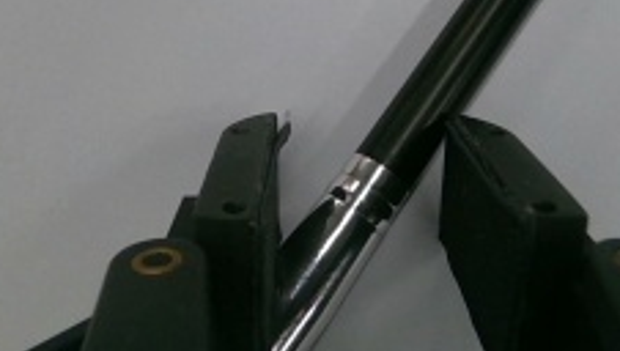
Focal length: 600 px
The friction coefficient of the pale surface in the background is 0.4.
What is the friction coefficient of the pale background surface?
The friction coefficient of the pale surface is 0.4.
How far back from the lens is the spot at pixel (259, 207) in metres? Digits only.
0.073
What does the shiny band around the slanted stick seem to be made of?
Polished metal
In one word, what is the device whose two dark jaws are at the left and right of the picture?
Gripper
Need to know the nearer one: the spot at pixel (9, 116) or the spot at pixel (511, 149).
spot at pixel (511, 149)
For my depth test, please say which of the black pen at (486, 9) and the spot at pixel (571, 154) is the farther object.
spot at pixel (571, 154)
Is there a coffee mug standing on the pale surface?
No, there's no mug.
